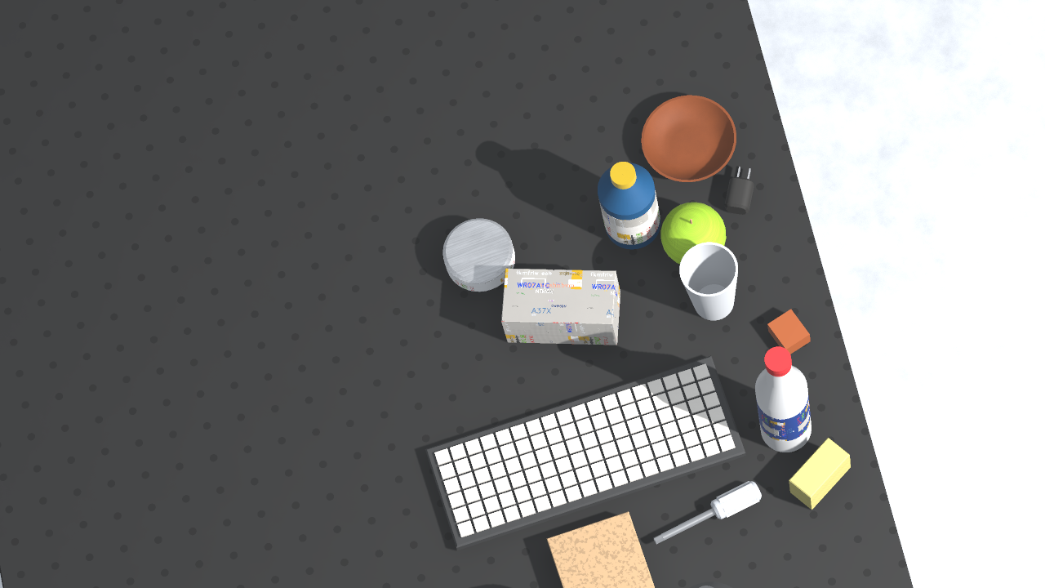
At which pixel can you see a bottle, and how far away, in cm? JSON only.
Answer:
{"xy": [783, 403], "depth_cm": 420.7}

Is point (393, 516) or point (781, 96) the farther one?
point (781, 96)

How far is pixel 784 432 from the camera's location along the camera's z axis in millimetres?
4282

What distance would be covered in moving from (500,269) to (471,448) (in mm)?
225

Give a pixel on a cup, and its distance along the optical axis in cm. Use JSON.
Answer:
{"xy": [710, 279], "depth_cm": 442.1}

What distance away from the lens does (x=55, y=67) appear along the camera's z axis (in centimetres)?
464.0

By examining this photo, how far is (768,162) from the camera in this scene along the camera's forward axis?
176.67 inches

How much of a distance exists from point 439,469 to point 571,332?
226 mm

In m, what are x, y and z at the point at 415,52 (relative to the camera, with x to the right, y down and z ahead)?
(-0.134, -0.300, 4.594)

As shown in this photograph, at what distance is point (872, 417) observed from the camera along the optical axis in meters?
5.098

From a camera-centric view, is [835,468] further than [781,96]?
No

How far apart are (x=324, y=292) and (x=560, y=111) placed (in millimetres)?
368

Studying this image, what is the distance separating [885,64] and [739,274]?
0.947 metres

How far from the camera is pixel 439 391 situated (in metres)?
4.422

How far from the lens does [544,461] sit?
4.357 metres

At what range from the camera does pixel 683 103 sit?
4510mm

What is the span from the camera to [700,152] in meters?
4.498

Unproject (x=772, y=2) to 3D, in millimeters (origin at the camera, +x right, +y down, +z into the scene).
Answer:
(363, -423, 5351)
